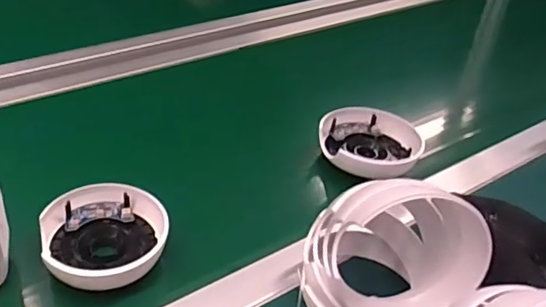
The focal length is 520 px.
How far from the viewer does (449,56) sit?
1.507m

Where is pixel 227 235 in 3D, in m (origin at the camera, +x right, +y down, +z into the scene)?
(-0.086, 0.150, 0.944)

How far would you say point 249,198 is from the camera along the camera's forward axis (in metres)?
0.949

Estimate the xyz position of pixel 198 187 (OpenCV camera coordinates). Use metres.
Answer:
(-0.144, 0.064, 0.974)

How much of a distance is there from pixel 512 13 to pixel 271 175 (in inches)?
37.89

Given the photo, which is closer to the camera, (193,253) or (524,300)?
(524,300)

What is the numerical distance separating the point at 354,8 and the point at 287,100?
248 millimetres

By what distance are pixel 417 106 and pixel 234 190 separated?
77.2cm

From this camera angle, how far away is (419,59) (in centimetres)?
139.1

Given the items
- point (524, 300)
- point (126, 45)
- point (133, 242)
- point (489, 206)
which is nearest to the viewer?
point (524, 300)

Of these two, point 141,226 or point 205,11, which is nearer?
point 141,226

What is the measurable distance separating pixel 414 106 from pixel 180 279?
88.3 cm

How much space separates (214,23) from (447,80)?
2.755 ft

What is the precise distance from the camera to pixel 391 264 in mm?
508

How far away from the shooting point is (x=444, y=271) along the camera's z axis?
45.9 centimetres

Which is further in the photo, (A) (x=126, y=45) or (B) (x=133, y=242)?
(A) (x=126, y=45)

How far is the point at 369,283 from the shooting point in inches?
19.75

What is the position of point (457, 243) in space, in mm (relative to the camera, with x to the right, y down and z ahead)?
(142, 71, 442)

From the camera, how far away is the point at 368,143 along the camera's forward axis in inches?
26.34

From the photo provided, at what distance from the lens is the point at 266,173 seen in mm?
948

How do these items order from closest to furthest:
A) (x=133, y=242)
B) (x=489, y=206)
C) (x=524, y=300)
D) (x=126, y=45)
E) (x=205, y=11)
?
1. (x=524, y=300)
2. (x=133, y=242)
3. (x=489, y=206)
4. (x=126, y=45)
5. (x=205, y=11)

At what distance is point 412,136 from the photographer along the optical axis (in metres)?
0.653
